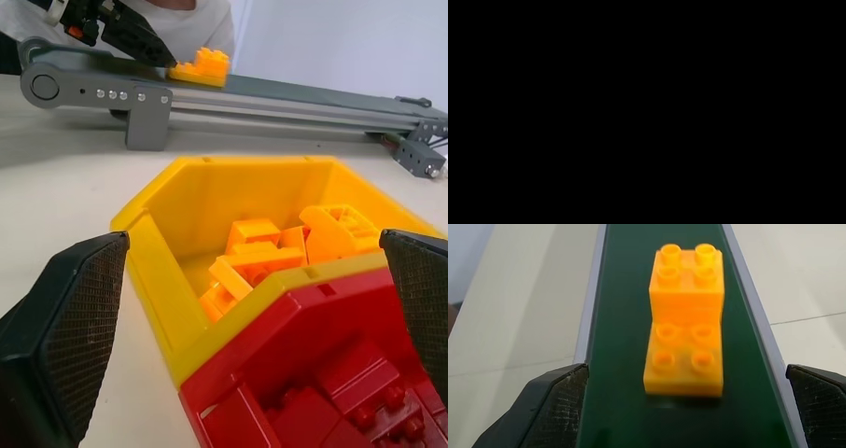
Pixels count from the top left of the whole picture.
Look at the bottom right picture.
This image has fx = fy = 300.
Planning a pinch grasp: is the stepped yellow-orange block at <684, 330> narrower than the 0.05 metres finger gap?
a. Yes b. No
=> a
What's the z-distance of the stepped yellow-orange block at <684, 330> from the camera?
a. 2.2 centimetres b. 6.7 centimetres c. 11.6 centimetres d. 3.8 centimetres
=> c
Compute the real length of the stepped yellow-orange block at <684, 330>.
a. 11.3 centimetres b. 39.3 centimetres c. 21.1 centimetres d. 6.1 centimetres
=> d
